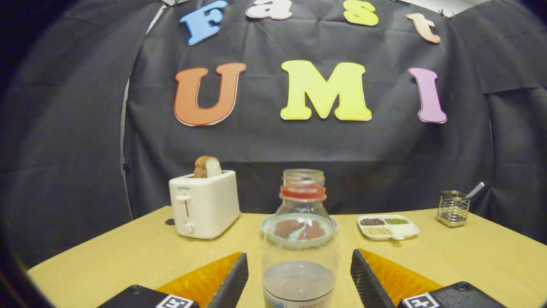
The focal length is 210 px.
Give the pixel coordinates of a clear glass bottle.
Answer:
[299,294]

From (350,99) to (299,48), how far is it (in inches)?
13.40

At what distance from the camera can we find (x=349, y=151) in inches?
28.31

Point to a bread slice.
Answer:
(207, 166)

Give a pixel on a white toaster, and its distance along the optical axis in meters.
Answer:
(204,202), 0.448 meters

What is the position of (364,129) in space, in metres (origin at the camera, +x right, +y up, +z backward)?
(0.333, 0.112, -0.724)

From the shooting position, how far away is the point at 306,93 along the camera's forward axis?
76.4 cm

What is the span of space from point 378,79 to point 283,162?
1.832 ft

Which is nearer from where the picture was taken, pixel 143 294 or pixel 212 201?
pixel 143 294

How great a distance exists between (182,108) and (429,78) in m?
1.106

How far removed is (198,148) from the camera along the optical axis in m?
0.774

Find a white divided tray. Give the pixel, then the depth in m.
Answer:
(388, 227), 0.454 m

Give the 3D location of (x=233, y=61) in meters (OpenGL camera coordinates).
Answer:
(-0.181, 0.459, -0.807)

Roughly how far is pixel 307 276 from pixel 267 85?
0.774 metres

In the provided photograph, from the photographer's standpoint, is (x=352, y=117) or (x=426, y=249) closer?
(x=426, y=249)

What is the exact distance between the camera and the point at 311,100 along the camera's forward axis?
2.483ft

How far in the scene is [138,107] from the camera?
31.33 inches

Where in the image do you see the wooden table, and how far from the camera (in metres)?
[138,256], 0.345 metres

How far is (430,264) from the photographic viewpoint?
0.257m

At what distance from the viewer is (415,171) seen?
0.696 m

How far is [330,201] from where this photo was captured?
70.9 cm

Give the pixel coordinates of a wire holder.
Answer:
(452, 208)

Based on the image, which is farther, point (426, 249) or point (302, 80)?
point (302, 80)
